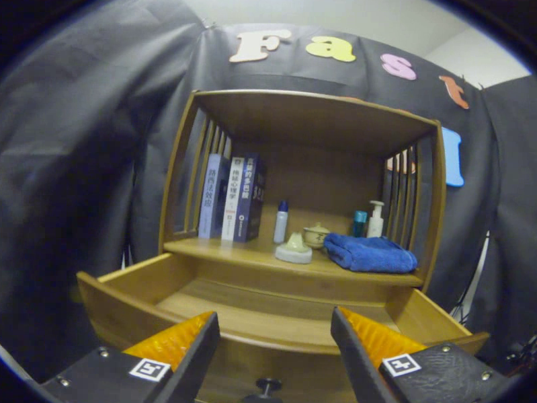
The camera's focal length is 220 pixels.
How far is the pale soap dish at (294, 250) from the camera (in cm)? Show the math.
True size: about 6.5 cm
Edge pixels: (280, 244), (312, 251)
Apparent size = sqrt((312 - 280)^2 + (251 - 244)^2) = 33 px
Depth = focal length * true size / apparent size = 220 * 6.5 / 33 = 43.3 cm
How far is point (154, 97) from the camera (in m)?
0.585
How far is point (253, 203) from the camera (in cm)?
58.9
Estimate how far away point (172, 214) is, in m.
0.411
